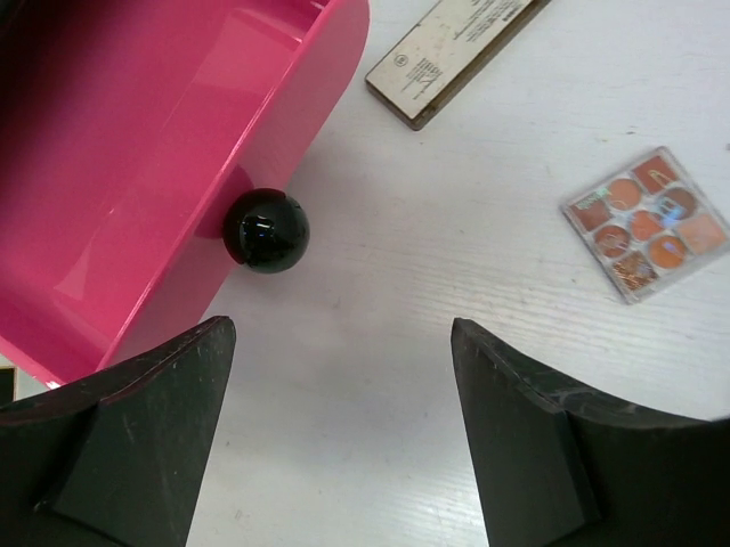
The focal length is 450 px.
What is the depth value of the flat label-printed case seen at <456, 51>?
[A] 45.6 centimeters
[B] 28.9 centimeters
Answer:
[B] 28.9 centimeters
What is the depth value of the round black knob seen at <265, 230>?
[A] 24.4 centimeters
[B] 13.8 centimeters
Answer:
[B] 13.8 centimeters
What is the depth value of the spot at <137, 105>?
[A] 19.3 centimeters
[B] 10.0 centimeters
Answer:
[A] 19.3 centimeters
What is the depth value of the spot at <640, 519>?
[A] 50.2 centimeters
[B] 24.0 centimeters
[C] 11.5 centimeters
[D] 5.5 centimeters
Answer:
[D] 5.5 centimeters
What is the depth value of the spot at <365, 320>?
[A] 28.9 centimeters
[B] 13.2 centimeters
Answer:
[A] 28.9 centimeters
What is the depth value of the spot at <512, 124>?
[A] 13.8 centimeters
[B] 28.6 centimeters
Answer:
[B] 28.6 centimeters
